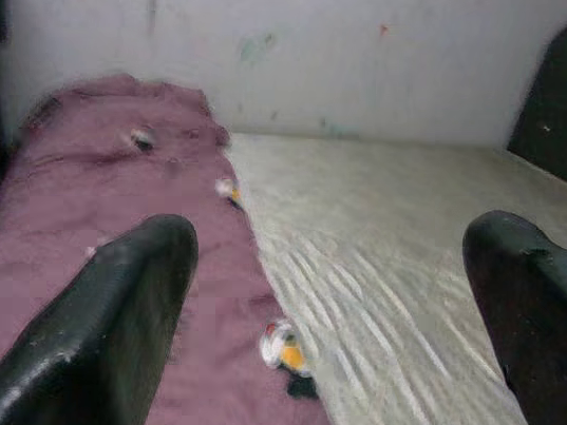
I want to know how far the spot at pixel (120, 199) is from the camera.
Answer:
About 87cm
Which sits further from the lens, the spot at pixel (270, 226) or the spot at pixel (22, 303)?
Answer:
The spot at pixel (270, 226)
how much deeper in the frame is the spot at pixel (306, 239) than the spot at pixel (369, 354)
Answer:
About 25cm
Along the viewing direction, how far away is the spot at pixel (336, 206)?
Answer:
About 105cm
How far apart, point to point, are the spot at pixel (328, 345) and the spot at pixel (270, 226)?
Answer:
About 34cm
Can you tell how far the spot at pixel (328, 345) is from the camera?
Answer:
About 64cm
Determine the distance from the spot at pixel (369, 354) to the spot at pixel (22, 303).
Answer:
About 50cm
